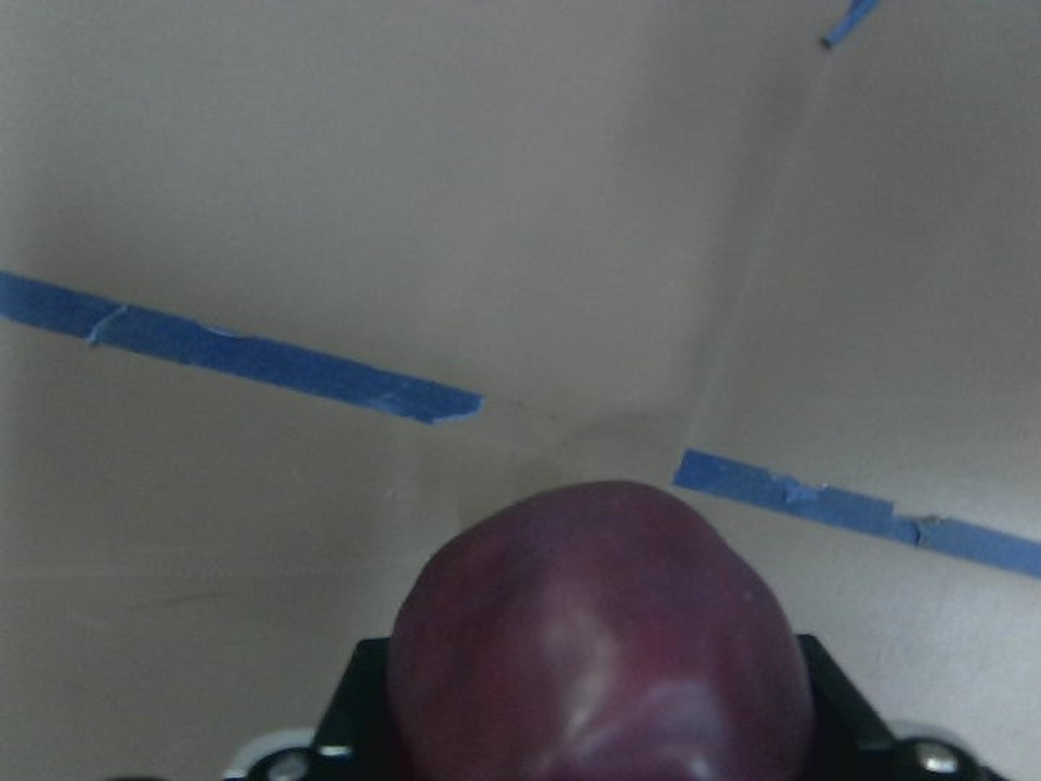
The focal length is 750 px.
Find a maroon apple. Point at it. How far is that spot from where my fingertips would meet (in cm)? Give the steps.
Where the fingertips would meet: at (583, 664), depth ~ 16.0 cm
Maroon apple: at (588, 638), depth ~ 12.4 cm
Ahead = object depth - fingertip depth = 12.4 - 16.0 = -3.6 cm
Right of the fingertips ~ -0.2 cm
Down from the fingertips ~ -1.7 cm
Total distance = sqrt(ahead**2 + right**2 + down**2) = sqrt((-3.6)**2 + (-0.2)**2 + (-1.7)**2) = 4.0 cm
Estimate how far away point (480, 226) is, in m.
0.163
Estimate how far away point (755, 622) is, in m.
0.139
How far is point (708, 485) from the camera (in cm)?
18.6
